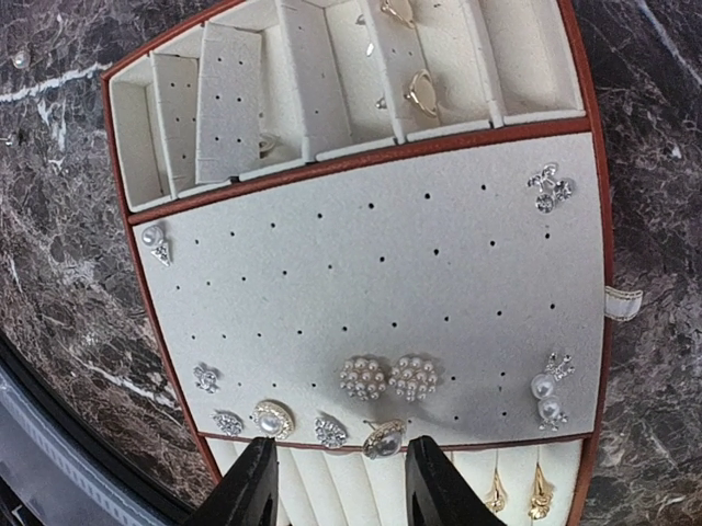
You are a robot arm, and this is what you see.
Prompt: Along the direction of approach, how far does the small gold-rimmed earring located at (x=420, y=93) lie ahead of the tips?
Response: About 0.039m along the axis.

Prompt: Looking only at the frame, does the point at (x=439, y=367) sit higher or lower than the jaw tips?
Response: In the frame, the point at (x=439, y=367) appears higher than the jaw tips.

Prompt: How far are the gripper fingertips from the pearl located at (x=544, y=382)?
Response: 0.058m.

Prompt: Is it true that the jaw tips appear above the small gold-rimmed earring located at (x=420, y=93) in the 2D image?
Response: No.

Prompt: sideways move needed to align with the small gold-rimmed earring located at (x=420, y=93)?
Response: Estimate: 0.020m right.

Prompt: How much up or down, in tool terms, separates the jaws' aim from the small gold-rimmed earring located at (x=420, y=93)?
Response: Go 0.089m up.

